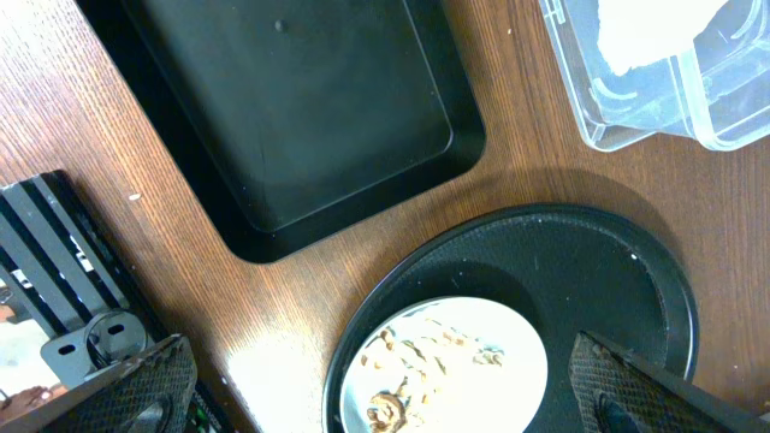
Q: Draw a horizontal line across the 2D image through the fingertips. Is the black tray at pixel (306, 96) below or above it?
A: The black tray at pixel (306, 96) appears above the fingertips in the 2D image.
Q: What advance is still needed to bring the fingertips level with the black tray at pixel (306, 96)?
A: Around 21 cm forward.
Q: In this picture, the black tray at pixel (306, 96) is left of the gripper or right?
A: Left!
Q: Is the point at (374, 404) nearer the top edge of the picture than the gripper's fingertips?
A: No.
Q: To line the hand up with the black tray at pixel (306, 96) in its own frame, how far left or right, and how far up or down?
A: Move 6 cm left and 3 cm up.
